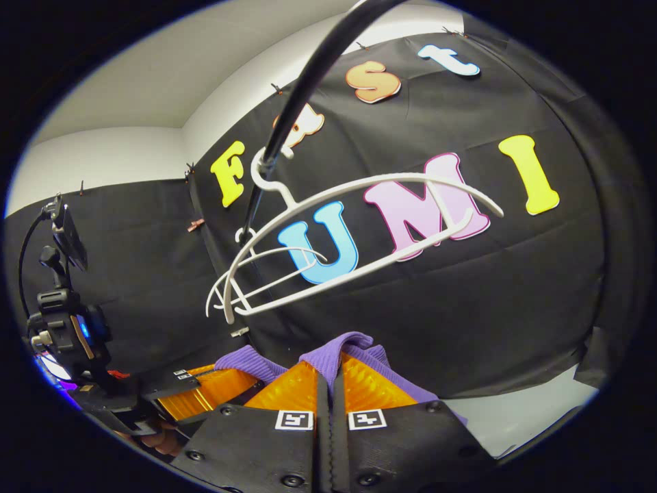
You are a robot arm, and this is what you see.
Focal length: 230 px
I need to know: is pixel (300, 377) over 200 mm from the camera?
no
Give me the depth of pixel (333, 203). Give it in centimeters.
75.2 cm
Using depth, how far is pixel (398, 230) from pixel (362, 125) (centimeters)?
44.0 cm
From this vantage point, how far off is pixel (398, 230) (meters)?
0.663 m
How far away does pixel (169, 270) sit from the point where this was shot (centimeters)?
94.9 cm
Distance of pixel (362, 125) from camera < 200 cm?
yes
